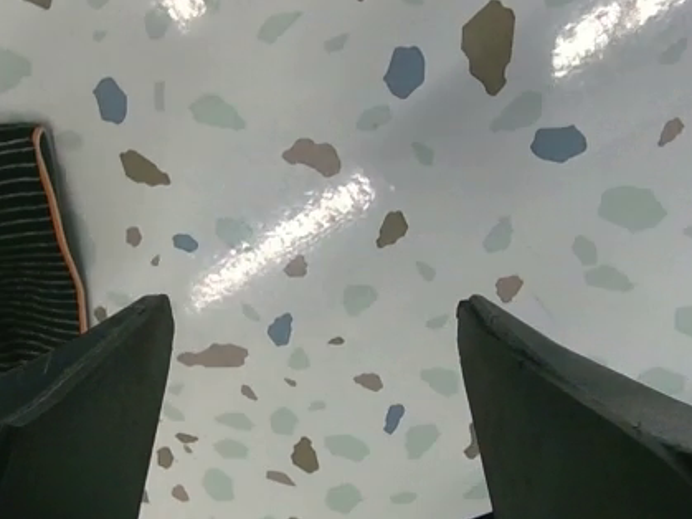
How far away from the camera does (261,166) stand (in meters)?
0.22

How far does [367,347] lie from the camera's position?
9.77 inches

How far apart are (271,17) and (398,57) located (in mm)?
40

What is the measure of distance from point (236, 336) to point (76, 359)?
156mm

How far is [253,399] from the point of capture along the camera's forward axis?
27.1cm

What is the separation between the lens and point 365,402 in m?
0.26

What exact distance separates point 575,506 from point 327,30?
0.15 metres

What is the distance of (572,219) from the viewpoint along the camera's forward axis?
210 millimetres

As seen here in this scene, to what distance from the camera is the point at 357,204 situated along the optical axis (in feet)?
0.72

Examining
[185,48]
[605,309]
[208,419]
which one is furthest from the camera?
[208,419]

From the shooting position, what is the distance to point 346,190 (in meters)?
0.22

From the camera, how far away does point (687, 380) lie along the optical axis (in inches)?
9.12

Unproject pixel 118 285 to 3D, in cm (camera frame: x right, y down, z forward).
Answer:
(-9.0, 1.0, 25.4)

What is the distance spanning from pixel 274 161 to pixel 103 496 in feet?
0.44

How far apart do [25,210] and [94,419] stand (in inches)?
6.39

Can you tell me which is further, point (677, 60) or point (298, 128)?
point (298, 128)

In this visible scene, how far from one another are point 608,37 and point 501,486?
0.13 meters

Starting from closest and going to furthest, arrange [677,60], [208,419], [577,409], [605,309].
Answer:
[577,409] → [677,60] → [605,309] → [208,419]

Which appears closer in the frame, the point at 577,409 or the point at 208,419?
the point at 577,409

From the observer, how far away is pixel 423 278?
9.02 inches

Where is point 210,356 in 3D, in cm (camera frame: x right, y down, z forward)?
(-5.5, 3.9, 26.4)

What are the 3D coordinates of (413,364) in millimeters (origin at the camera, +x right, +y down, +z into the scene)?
(25, 39, 248)

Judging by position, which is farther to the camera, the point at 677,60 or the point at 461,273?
the point at 461,273
